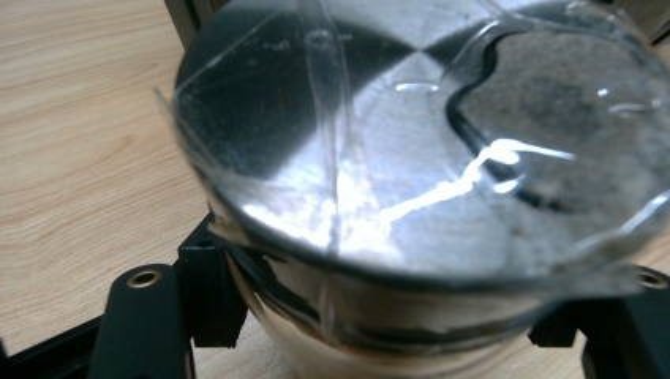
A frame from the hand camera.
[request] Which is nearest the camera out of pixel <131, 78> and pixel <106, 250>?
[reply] Looks like pixel <106, 250>.
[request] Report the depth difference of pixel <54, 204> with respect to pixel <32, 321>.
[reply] by 2.0 cm
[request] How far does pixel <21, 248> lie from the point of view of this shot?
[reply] The camera is 10.8 cm from pixel <21, 248>.
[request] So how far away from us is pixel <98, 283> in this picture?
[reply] 10.3 cm from the camera.
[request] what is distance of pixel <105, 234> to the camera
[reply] 11.1 cm or so.
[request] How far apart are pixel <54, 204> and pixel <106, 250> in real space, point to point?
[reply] Around 2.9 cm, point to point.
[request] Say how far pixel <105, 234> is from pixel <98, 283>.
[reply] 1.6 cm or so.
